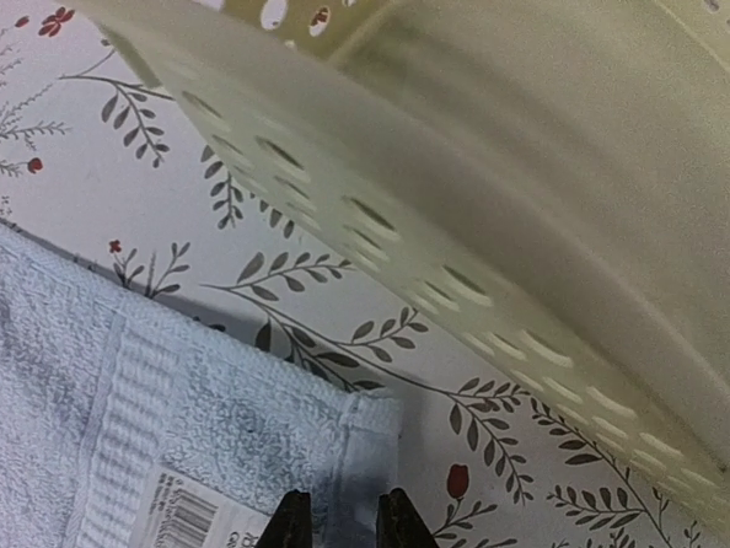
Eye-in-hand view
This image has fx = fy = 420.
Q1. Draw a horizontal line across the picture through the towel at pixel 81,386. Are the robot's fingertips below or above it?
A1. The robot's fingertips appear below the towel at pixel 81,386 in the picture.

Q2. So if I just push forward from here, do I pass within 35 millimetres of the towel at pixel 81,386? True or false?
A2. false

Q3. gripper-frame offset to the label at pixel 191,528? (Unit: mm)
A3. Estimate: 42 millimetres to the left, 14 millimetres down and 1 millimetre back.

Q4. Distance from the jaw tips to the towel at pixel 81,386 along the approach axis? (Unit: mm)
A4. 19 millimetres along the approach axis.

